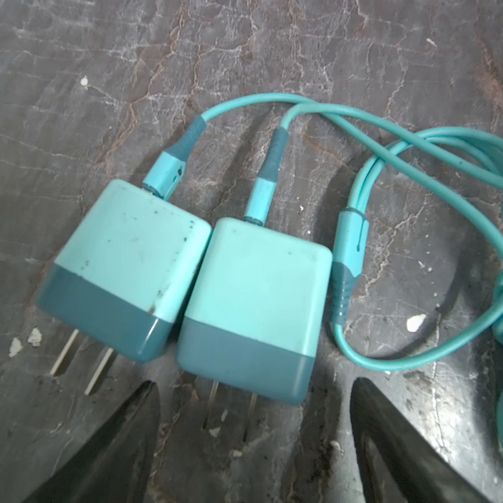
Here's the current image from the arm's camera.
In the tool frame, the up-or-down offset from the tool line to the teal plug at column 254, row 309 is 3.2 cm up.
